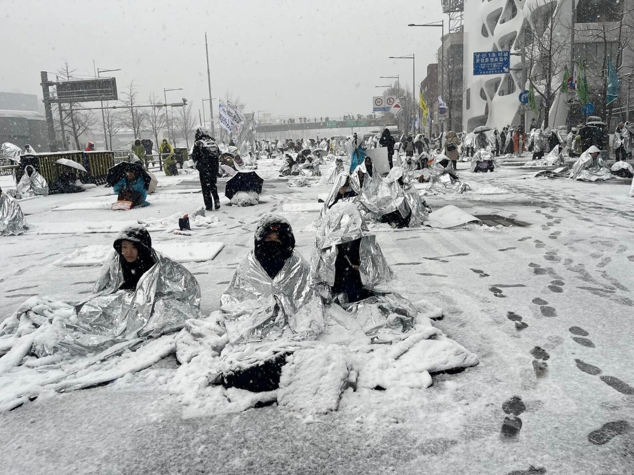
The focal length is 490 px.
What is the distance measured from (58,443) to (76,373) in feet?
2.26

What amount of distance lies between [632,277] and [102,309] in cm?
480

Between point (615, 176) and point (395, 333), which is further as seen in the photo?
point (615, 176)

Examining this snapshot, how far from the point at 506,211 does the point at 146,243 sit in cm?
725

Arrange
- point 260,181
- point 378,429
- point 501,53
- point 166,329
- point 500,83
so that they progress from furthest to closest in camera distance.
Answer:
point 500,83 → point 501,53 → point 260,181 → point 166,329 → point 378,429

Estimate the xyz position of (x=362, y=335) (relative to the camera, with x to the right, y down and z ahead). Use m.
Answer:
(0.32, 0.68, 3.41)

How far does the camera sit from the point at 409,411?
8.48 feet

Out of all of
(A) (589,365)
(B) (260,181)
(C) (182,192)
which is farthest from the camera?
(C) (182,192)

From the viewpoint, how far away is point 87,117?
1612 inches

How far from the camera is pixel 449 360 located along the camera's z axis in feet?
9.89

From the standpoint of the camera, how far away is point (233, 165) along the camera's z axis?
1470 cm

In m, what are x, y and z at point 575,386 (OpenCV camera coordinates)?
(1.45, 0.84, 2.77)

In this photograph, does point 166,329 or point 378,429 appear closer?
point 378,429

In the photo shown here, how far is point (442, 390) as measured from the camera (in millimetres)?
2783

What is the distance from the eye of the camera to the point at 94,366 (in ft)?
10.3

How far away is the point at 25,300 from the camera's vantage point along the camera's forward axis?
4832mm

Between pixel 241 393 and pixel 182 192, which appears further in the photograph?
pixel 182 192

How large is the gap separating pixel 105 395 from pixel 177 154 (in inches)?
843

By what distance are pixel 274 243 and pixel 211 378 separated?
1135mm

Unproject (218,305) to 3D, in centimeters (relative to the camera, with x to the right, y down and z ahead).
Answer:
(-88, 60, 438)

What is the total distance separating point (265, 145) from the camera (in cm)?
4297

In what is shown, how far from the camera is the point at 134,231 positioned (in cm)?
367

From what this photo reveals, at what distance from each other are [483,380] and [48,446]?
2.34 metres
